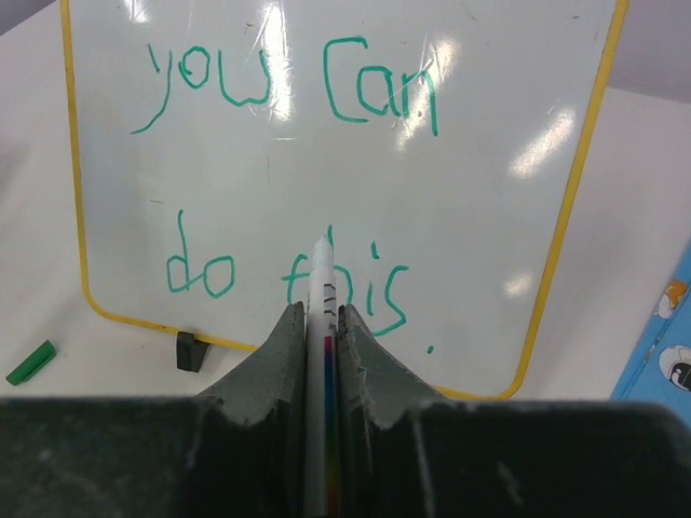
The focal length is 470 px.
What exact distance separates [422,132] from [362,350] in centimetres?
21.2

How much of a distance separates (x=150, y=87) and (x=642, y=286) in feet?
1.402

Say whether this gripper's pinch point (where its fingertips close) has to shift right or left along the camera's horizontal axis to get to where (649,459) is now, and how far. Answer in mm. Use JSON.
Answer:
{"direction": "right", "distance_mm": 28}

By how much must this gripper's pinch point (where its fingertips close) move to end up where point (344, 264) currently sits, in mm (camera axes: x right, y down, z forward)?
(7, -13, 172)

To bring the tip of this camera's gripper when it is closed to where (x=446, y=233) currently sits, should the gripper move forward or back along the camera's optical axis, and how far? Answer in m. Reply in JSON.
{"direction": "forward", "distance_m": 0.152}

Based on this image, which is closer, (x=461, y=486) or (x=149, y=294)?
(x=461, y=486)

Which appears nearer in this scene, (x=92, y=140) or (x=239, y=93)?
(x=239, y=93)

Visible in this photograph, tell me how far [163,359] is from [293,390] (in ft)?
1.103

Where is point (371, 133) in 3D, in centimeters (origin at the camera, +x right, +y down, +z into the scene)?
(1.6, -7.8, 29.1)

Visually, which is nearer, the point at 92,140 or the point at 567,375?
the point at 92,140

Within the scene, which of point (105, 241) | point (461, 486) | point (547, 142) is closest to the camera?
point (461, 486)

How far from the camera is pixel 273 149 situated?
0.308m

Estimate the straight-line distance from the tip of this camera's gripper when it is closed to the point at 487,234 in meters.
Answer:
0.179

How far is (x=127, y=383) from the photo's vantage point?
0.373 meters

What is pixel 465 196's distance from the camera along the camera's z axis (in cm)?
29.2

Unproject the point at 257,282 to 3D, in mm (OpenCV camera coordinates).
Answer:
(-65, 17, 339)

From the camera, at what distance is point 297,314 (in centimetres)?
13.0

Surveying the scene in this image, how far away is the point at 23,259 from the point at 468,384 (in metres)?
0.432

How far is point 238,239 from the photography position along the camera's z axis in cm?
33.2

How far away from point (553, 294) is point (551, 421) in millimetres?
412

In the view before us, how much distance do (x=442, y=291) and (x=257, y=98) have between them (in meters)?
0.175

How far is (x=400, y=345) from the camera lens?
33.1 centimetres

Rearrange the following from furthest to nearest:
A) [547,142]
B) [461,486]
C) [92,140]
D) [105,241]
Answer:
[105,241]
[92,140]
[547,142]
[461,486]

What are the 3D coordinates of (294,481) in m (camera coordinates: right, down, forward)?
(-0.010, 0.043, 0.088)

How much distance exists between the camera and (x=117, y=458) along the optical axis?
3.1 centimetres

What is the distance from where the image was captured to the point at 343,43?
0.279 m

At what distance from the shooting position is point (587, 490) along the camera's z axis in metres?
0.031
